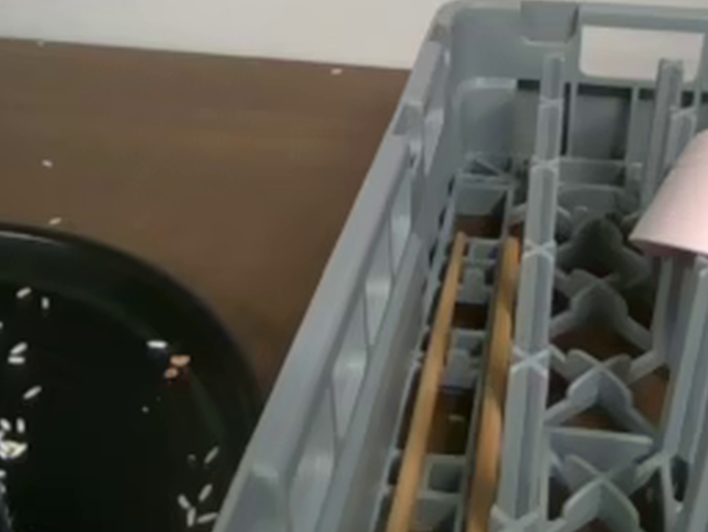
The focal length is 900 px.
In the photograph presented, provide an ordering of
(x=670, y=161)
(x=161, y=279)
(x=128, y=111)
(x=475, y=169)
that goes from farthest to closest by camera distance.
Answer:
(x=128, y=111), (x=475, y=169), (x=670, y=161), (x=161, y=279)

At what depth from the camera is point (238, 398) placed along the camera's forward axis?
346 millimetres

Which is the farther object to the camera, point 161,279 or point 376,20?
point 376,20

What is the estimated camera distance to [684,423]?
0.297m

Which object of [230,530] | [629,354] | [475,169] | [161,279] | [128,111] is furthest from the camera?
[128,111]

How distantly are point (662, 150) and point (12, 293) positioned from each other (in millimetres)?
318

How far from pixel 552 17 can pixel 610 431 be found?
8.70 inches

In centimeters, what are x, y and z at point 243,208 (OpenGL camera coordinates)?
(-5.8, 3.2, -48.5)

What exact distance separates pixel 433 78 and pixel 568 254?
0.102 metres

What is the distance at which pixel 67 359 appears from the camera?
379mm

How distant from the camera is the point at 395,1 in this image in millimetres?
607

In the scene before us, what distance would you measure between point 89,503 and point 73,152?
27.8cm

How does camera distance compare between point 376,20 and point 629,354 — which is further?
point 376,20

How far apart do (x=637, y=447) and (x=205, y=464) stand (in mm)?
151

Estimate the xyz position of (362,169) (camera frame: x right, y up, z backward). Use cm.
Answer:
(0.6, 5.6, -51.5)

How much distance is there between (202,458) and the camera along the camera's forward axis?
33.1cm

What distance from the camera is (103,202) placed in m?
0.492

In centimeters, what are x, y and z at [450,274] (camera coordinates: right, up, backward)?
(4.3, -0.3, -39.2)

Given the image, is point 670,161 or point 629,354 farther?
point 670,161

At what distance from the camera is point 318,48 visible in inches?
25.22

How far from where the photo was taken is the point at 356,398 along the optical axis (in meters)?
0.263

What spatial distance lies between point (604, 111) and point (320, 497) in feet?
1.000

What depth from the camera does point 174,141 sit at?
0.548m
